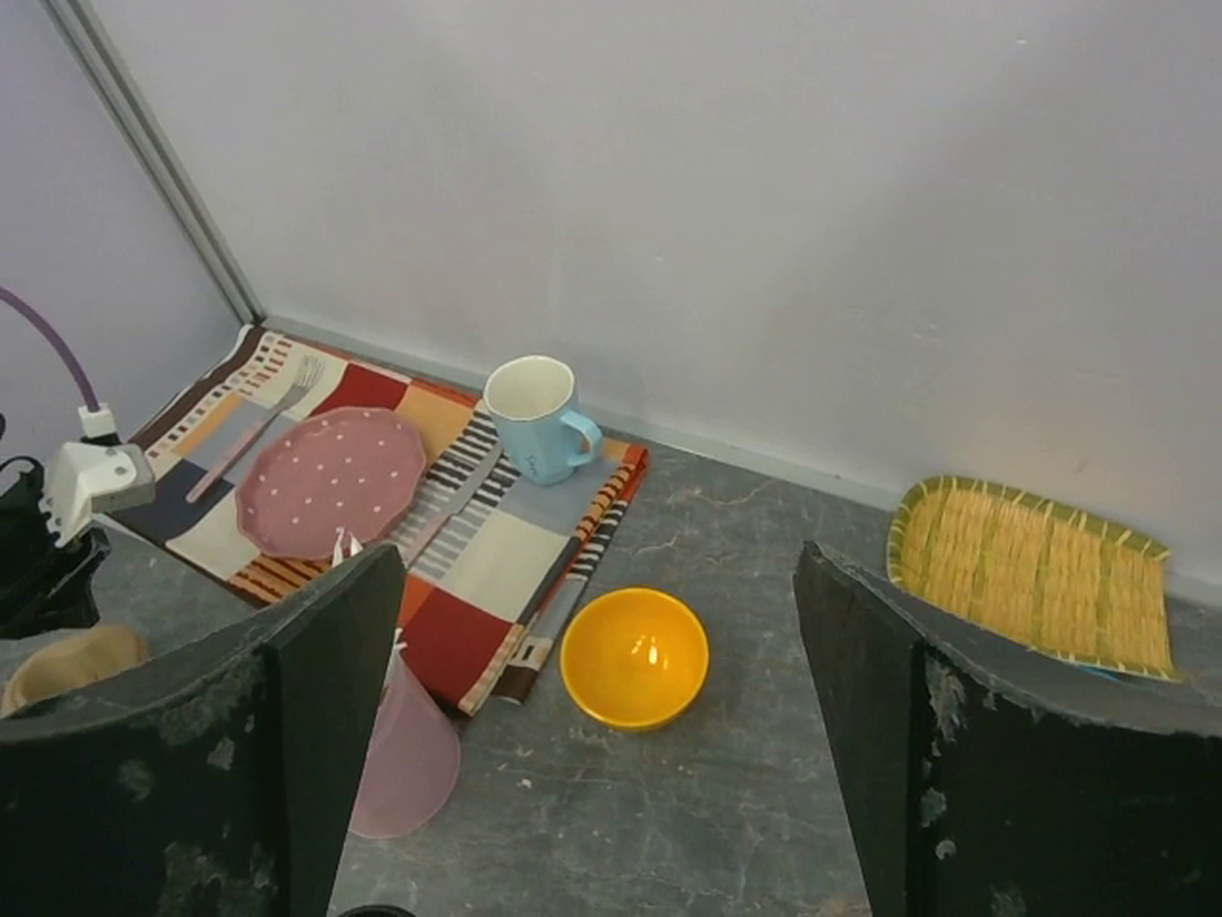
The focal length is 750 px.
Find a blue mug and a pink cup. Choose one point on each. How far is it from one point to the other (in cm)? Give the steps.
Blue mug: at (545, 430), depth ≈ 66.9 cm
Pink cup: at (409, 774), depth ≈ 50.6 cm
Offset across the image ≈ 25.3 cm
Depth offset = 66.9 − 50.6 = 16.3 cm
Straight-line distance = √(offset across the image² + depth offset²) = √(25.3² + 16.3²) = 30.1 cm
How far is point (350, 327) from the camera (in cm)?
94.2
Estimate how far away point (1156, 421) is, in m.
0.54
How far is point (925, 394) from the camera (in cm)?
62.1
